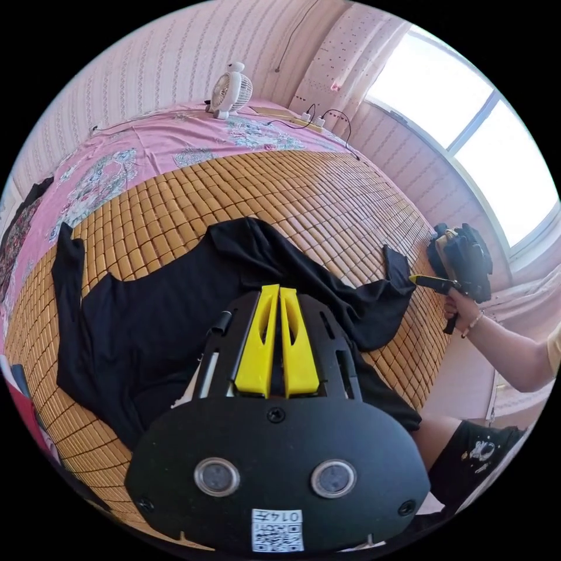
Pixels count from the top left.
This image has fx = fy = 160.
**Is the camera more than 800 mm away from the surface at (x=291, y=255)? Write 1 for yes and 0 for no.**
0

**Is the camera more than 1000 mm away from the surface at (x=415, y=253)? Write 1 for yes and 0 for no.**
0

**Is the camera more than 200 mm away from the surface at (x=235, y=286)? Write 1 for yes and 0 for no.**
1

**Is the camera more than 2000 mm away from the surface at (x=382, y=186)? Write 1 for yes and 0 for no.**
0

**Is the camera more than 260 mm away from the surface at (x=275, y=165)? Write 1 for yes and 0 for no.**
1

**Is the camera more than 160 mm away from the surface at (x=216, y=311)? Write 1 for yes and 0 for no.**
1

